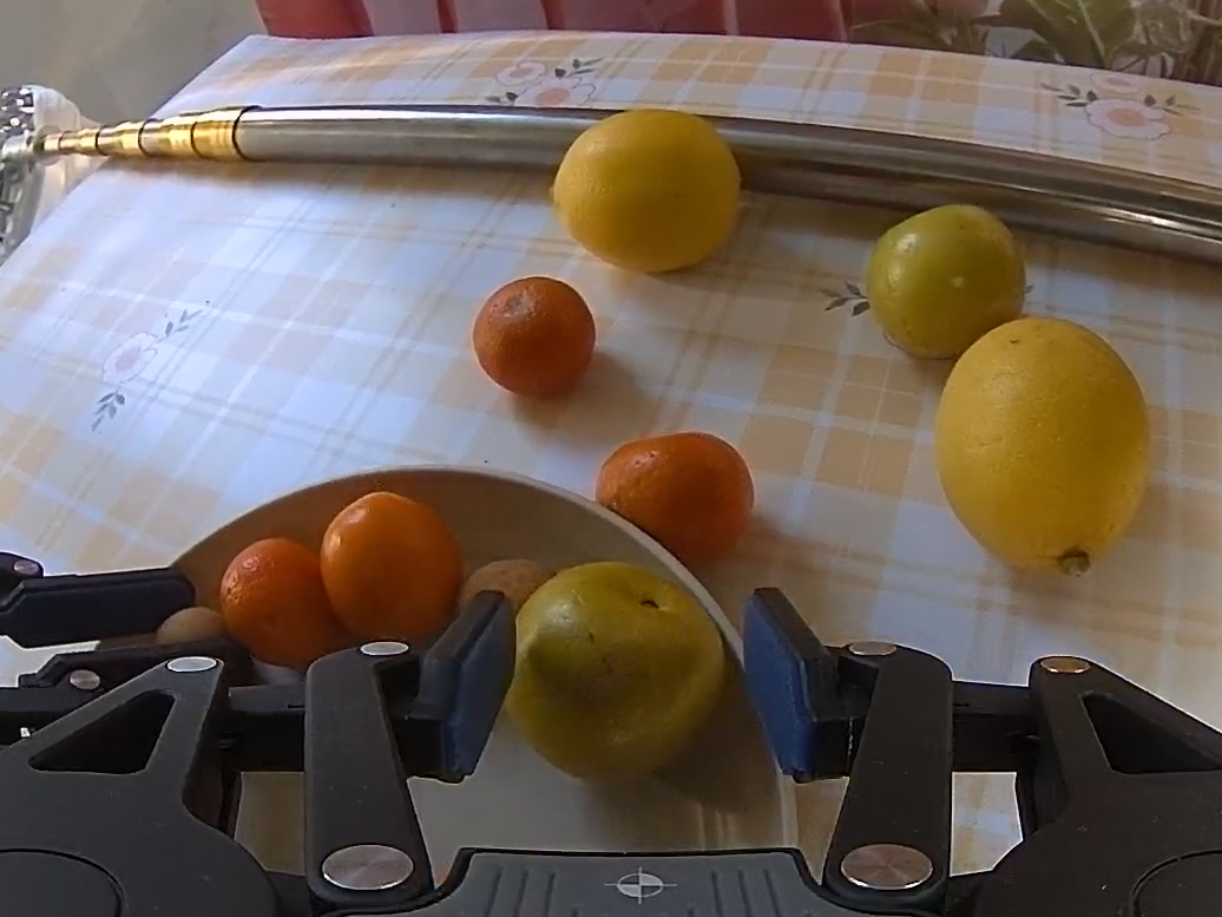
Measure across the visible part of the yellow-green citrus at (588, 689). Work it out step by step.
Physical size ≈ 3.8 cm
Edge pixels: (532, 747), (685, 593)
Size in pixels = √((685 − 532)² + (747 − 593)²) = 217 px
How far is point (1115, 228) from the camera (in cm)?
26.2
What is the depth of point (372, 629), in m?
0.21
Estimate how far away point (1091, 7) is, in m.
0.56
